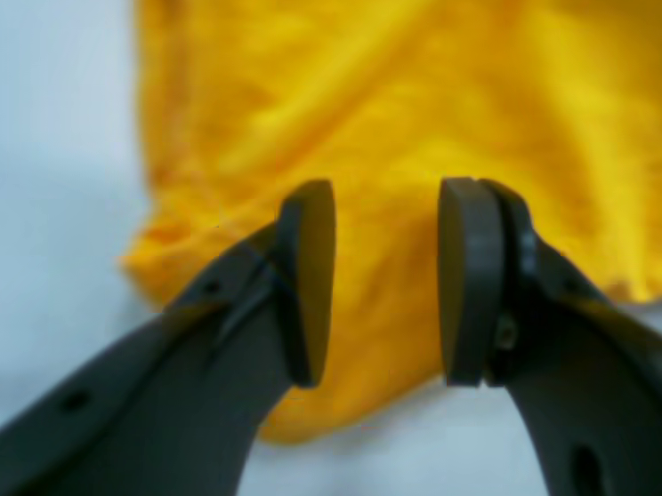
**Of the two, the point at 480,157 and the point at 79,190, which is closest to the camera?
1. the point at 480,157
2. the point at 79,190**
1

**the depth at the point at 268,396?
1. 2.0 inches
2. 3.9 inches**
2

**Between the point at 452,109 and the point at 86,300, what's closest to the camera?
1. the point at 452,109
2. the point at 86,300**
1

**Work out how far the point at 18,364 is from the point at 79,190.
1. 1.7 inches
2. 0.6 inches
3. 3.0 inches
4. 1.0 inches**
3

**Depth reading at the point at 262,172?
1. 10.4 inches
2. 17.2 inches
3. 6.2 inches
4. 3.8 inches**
3

